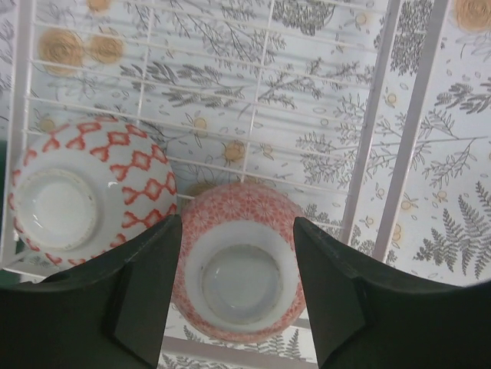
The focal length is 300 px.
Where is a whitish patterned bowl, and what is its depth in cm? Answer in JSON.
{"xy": [239, 292], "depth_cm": 16.8}
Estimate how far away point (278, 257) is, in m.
0.170
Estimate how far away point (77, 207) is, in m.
0.179
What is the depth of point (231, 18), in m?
0.255
